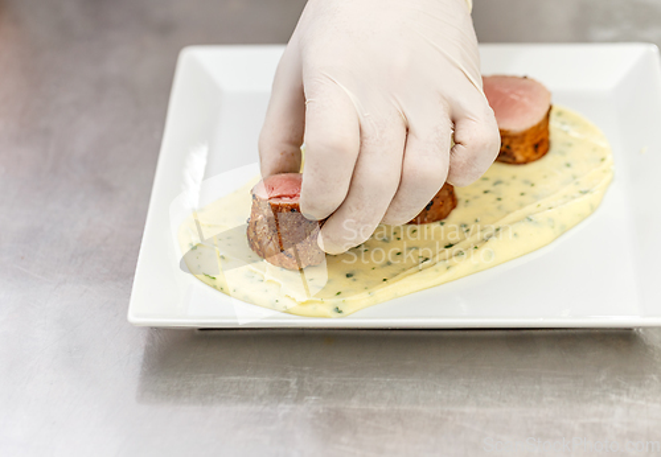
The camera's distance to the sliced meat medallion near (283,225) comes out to 44.4cm.
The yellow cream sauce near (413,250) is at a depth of 46.5cm.
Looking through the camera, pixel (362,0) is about 43.3cm away.
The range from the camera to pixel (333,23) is 42.8cm.
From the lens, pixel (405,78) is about 41.6cm away.
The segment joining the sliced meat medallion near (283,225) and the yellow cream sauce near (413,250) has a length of 7.1cm.
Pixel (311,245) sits 44.7cm from the camera.
